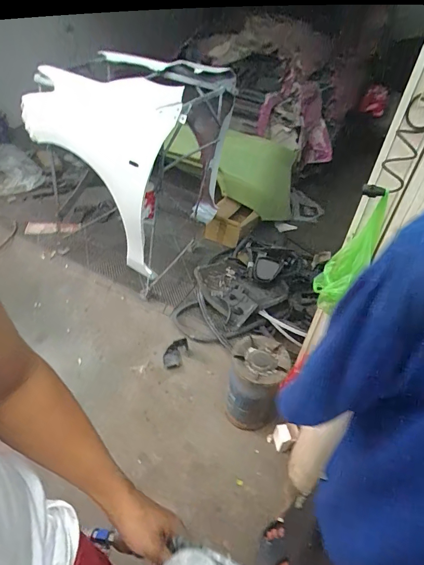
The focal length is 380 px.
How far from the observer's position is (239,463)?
147.1 cm

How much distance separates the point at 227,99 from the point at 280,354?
111.7 cm

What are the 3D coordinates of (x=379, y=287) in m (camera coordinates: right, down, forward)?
(0.181, 0.005, 0.413)

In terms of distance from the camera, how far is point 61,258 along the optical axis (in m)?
2.186

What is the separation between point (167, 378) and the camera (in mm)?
1728

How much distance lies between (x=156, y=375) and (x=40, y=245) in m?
1.094

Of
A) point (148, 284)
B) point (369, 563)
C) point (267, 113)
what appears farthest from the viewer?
point (267, 113)

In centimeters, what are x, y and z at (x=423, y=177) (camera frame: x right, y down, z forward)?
(54.6, -27.0, 98.7)

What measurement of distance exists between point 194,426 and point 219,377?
24.1 cm

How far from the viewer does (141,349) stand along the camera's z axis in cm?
179.5

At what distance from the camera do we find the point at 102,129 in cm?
148.9

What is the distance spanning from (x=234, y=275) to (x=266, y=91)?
1.325m

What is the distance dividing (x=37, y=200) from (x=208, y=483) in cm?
200.1

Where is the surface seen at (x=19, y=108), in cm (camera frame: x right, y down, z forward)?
(-83.2, -75.4, 165.3)

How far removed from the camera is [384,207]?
1094mm

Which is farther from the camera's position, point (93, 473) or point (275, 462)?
point (275, 462)

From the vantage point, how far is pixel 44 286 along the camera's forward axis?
2.072 metres

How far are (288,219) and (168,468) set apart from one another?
67.30 inches

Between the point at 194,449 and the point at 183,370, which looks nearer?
the point at 194,449

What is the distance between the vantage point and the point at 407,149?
0.947m

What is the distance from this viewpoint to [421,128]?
0.956 metres

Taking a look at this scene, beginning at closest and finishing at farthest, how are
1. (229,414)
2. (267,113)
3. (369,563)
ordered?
(369,563) < (229,414) < (267,113)

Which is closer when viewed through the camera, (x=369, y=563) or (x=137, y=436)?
(x=369, y=563)
